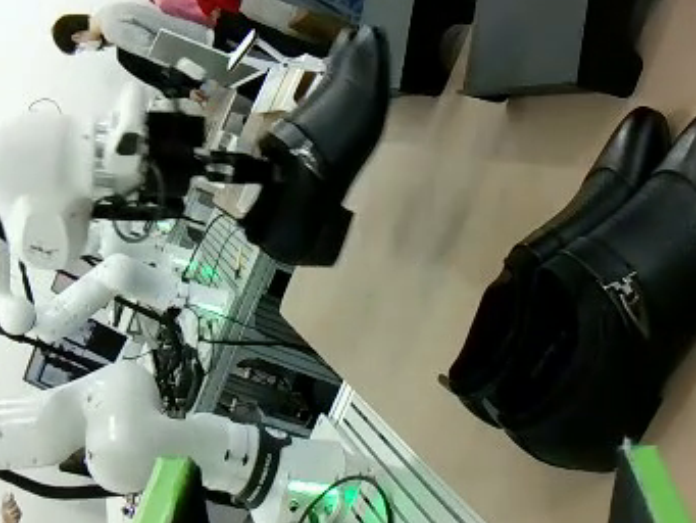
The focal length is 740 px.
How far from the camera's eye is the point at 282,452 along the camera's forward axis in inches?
41.70

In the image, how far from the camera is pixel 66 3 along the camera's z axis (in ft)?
10.345

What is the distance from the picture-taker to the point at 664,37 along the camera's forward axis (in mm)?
585

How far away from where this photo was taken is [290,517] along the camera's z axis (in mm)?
1054

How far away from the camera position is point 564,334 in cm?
46.2

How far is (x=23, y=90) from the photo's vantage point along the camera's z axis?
3.203 m

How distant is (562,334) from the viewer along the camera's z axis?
463mm

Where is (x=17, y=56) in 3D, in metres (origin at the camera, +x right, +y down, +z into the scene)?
(-1.539, -0.955, 3.150)

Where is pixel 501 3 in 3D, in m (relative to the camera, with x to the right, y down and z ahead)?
(0.135, -0.231, 0.629)

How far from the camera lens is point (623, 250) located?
44.7 cm

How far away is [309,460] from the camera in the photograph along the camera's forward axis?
3.463 ft
